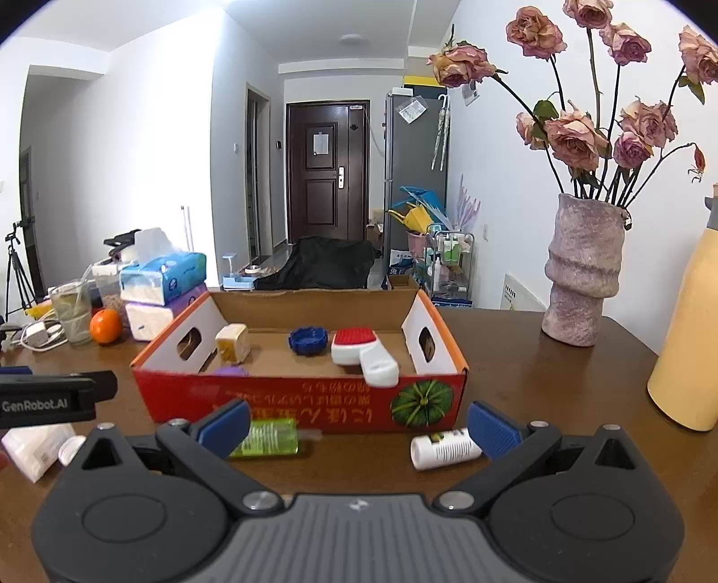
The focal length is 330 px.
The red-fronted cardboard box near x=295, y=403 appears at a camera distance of 11.5 in.
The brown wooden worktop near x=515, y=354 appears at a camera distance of 18.2 in.
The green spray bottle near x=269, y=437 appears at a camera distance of 10.7 in.
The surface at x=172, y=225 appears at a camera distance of 99.3 in.
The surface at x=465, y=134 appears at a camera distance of 81.0 in.
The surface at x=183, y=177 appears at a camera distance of 92.5 in.
